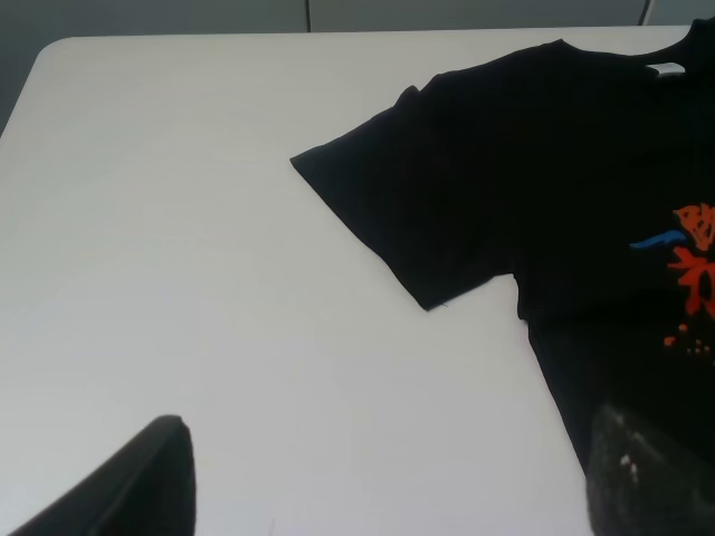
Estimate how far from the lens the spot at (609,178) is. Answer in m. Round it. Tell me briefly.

Roughly 0.55 m.

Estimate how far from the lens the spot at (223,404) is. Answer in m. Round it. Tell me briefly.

Roughly 0.42 m.

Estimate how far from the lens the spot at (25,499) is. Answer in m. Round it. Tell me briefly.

Roughly 0.38 m.

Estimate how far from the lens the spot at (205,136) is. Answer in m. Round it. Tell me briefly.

Roughly 0.57 m.

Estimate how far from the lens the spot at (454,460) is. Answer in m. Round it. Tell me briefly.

Roughly 0.40 m.

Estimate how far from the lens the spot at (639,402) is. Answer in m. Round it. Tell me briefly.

Roughly 0.43 m.

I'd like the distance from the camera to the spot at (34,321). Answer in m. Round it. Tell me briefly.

About 0.45 m.

